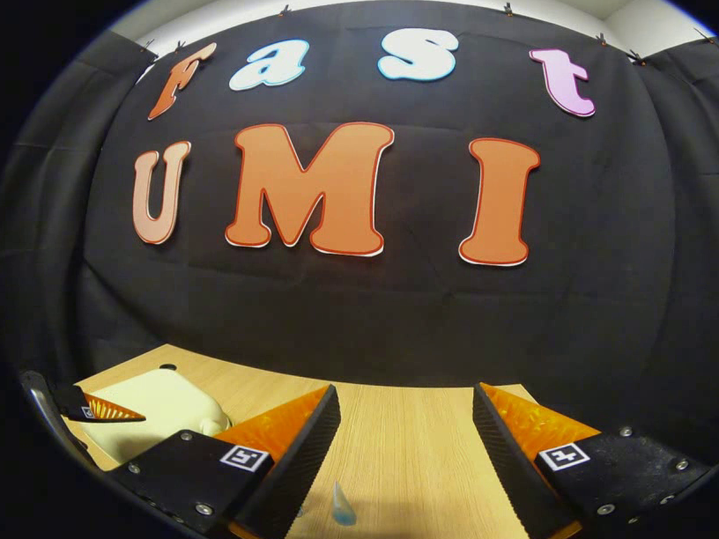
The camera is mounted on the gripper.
[request] Point x=274, y=292 — depth (cm)?
[reply] 60.9
[request] In this photo, does point x=309, y=142 lie less than 40 cm from the point the shot was taken from? Answer yes or no.
[reply] No
[request] distance from camera to point x=504, y=448 (cm)?
[reply] 7.8
[request] Point x=504, y=448 to point x=404, y=328, how far (cm)?
[reply] 51.5
[request] Find the distance between point x=404, y=328 and the camera. [cm]
[reply] 58.8
[request] So how far away from us is point x=489, y=249 in this picture (cm)?
[reply] 51.7
[request] Find the distance between point x=220, y=121 and the camera. [cm]
[reply] 57.4
[request] Give the depth of point x=416, y=136 relative to the camera. [cm]
[reply] 50.6
